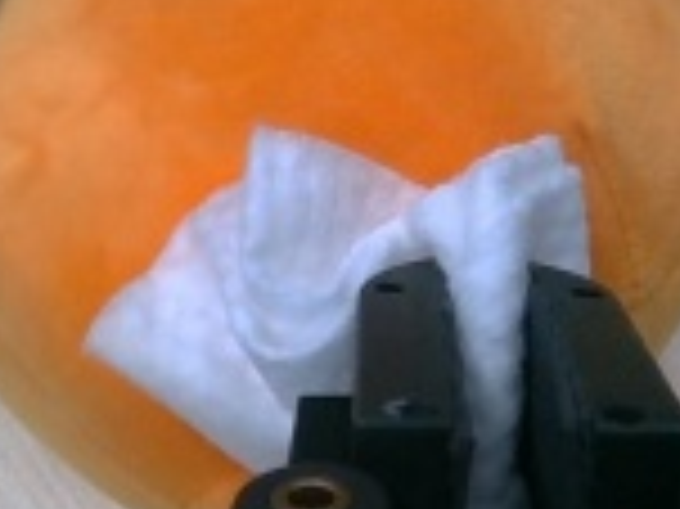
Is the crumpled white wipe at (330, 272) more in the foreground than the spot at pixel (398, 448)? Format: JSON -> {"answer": false}
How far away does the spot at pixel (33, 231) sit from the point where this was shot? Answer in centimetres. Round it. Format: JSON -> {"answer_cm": 11}
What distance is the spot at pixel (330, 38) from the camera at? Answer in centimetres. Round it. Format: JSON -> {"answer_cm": 11}
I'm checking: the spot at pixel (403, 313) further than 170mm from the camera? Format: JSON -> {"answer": false}
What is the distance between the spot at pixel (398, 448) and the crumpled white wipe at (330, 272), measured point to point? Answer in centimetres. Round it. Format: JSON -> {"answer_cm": 3}
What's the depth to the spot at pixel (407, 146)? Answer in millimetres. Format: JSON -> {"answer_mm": 106}
